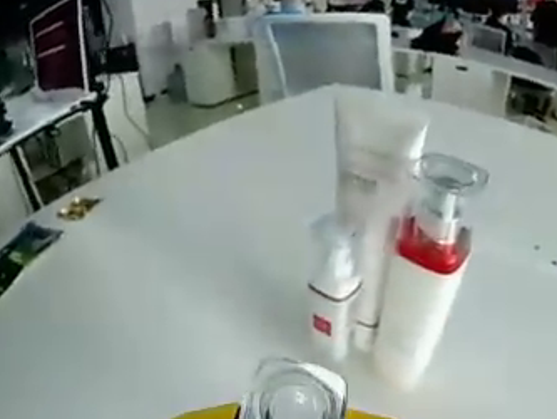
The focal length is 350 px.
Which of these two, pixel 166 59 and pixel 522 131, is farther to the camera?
pixel 166 59

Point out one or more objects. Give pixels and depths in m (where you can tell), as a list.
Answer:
- clear cap (291, 414)
- tall white tube (373, 188): 0.192 m
- red label (323, 325): 0.220 m
- red collar (430, 252): 0.165 m
- large round white table (97, 331): 0.290 m

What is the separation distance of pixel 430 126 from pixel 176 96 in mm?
3908

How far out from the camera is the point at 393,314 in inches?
7.63

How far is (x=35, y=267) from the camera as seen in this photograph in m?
0.383

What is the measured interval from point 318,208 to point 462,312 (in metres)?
0.219

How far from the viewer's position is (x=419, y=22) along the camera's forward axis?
4.499m

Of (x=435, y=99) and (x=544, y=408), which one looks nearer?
(x=544, y=408)

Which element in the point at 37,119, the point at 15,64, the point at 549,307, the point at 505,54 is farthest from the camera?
the point at 15,64

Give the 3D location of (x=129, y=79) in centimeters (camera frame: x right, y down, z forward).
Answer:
(-86.2, -77.4, 184.4)

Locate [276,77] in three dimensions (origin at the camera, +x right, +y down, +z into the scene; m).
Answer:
(-0.008, -0.496, 1.270)

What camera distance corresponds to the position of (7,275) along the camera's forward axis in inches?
14.59

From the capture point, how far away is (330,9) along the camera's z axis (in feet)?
16.506

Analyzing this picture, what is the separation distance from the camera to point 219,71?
3539 mm

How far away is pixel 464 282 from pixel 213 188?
35.6 cm

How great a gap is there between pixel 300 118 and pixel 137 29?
402.3 centimetres

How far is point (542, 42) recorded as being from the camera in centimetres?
274.6

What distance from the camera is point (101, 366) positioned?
255 millimetres
